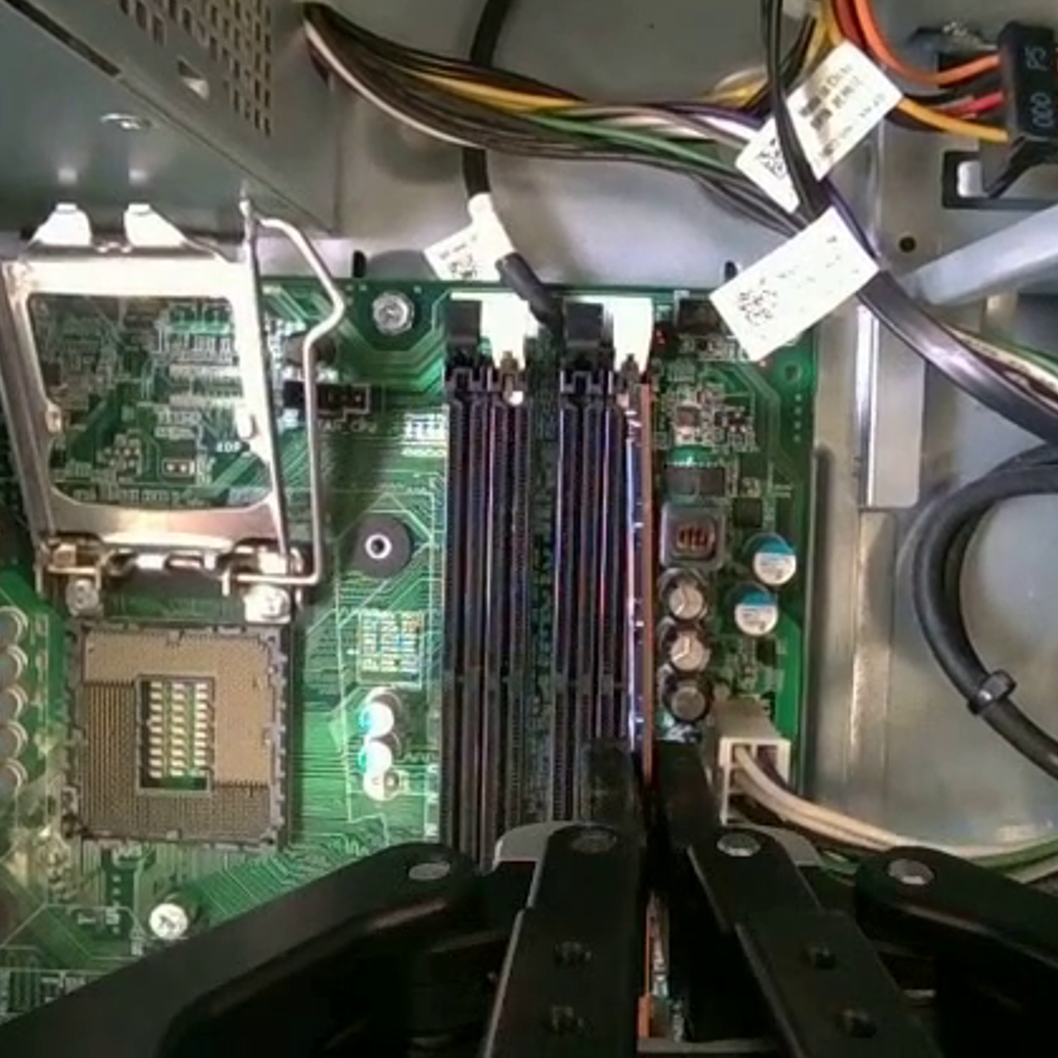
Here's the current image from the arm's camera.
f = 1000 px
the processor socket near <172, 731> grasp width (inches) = 1.5
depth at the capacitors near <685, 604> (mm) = 176
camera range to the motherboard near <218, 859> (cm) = 19.0
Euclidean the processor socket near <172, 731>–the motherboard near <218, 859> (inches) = 1.0
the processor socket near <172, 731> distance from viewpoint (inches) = 7.4
